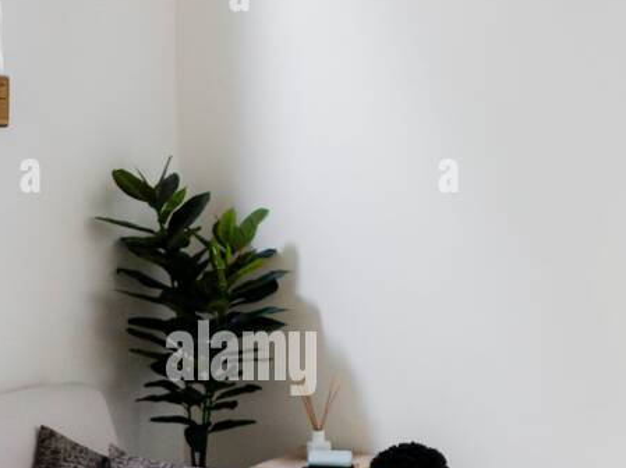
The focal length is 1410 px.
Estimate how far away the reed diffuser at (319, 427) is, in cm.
408.6
